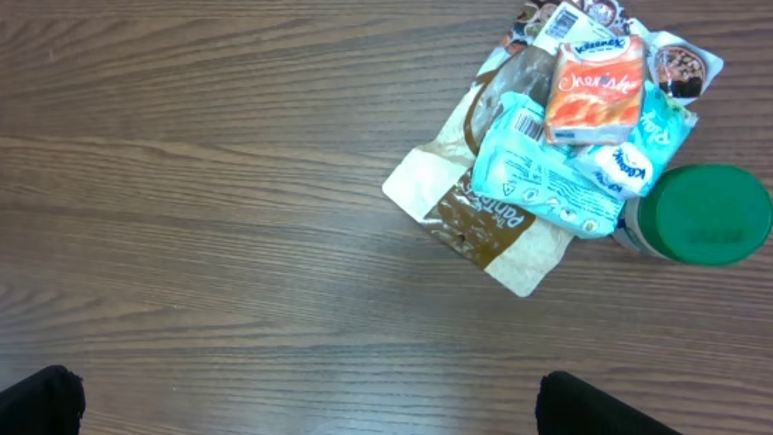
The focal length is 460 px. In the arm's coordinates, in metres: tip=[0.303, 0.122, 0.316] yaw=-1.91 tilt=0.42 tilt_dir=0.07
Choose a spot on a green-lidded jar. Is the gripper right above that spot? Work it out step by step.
Green-lidded jar: at (699, 223)
Where the gripper would land: (383, 247)
Gap right in the picture ≈ 0.204 m
Gap up in the picture ≈ 0.027 m
Picture right, in the arm's axes = (cos(yaw), sin(yaw)) = (cos(-1.91), sin(-1.91)) = (-0.333, -0.943)
Picture up, in the arm's axes = (-sin(yaw), cos(yaw)) = (0.943, -0.333)
Move = gap right · picture right + gap up · picture up = 0.204 · (-0.333, -0.943) + 0.027 · (0.943, -0.333) = (-0.042, -0.201) m
Goal = tip + move = (0.303, 0.122) + (-0.042, -0.201) = (0.261, -0.079) m
Length of the move = √((-0.042)² + (-0.201)²) = 0.205 m
Lined up (within 0.02 m)? 0.205 ≥ 0.02, so no
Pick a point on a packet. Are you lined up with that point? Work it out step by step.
Packet: at (624, 168)
Where the gripper would land: (383, 247)
Gap right in the picture ≈ 0.165 m
Gap up in the picture ≈ 0.065 m
Picture right, in the arm's axes = (cos(yaw), sin(yaw)) = (cos(-1.91), sin(-1.91)) = (-0.333, -0.943)
Picture up, in the arm's axes = (-sin(yaw), cos(yaw)) = (0.943, -0.333)
Move = gap right · picture right + gap up · picture up = 0.165 · (-0.333, -0.943) + 0.065 · (0.943, -0.333) = (0.006, -0.177) m
Goal = tip + move = (0.303, 0.122) + (0.006, -0.177) = (0.309, -0.055) m
Length of the move = √(0.006² + (-0.177)²) = 0.177 m
Lined up (within 0.02 m)? 0.177 ≥ 0.02, so no
